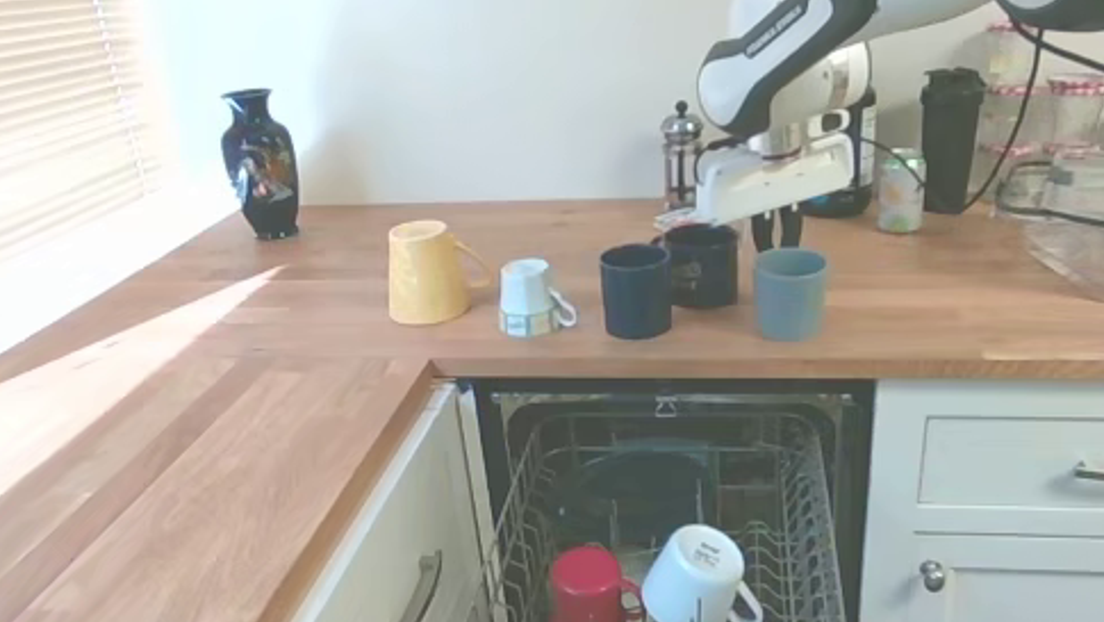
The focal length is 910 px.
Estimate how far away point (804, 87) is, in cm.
88.3
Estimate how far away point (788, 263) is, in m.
1.119
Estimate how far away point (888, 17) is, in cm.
72.6
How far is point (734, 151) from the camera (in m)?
1.038
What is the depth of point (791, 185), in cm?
106.6
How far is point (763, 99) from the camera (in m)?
0.849
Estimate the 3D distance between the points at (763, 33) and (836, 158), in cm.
30.2
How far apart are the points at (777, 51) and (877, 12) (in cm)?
10.4
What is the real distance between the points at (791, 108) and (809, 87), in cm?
2.6
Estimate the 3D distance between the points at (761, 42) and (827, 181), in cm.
30.6
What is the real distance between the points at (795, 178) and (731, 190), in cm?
8.4
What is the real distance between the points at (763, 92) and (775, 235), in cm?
28.4
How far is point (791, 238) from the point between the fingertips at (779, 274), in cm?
5.3
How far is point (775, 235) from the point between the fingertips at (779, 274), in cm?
6.1
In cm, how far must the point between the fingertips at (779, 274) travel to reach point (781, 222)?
6.9
